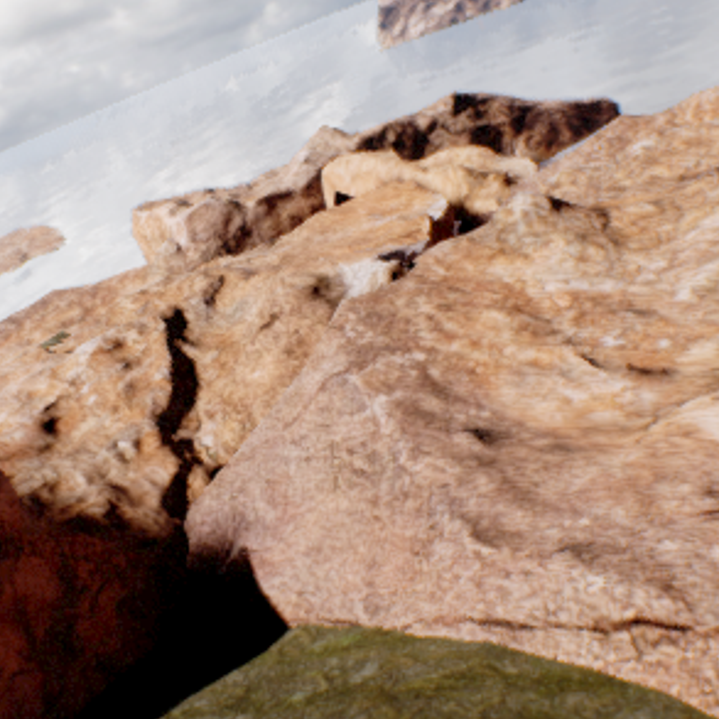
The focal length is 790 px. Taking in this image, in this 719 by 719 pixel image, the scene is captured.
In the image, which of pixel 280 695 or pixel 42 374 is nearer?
pixel 280 695

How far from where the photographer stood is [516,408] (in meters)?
28.4

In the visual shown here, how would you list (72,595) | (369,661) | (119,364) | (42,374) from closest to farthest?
(369,661) → (72,595) → (119,364) → (42,374)

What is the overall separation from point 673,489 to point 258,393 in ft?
70.7

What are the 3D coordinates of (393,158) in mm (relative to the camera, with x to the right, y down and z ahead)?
(2481, -17819, 70621)

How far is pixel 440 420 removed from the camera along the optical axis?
91.5 ft

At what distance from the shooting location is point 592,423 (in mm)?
26835

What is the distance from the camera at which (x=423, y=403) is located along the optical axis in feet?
94.9

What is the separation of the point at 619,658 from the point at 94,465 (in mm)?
25138

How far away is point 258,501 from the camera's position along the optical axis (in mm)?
30388

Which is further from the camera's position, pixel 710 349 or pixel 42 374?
pixel 42 374

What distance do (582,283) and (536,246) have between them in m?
4.42

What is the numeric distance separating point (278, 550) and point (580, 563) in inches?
446

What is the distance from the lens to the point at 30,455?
3863 cm

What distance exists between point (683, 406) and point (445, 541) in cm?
845

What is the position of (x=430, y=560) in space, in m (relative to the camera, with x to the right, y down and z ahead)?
(1.80, 5.70, 23.01)

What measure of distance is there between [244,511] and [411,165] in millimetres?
45547

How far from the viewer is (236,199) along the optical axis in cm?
7784

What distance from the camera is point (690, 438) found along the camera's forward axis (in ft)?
76.9

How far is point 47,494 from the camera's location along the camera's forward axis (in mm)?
33500

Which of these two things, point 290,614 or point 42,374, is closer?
point 290,614

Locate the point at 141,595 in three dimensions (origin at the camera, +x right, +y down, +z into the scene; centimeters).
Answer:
(-774, 823, 2664)

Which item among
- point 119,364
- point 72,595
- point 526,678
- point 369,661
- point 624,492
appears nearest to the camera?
point 526,678
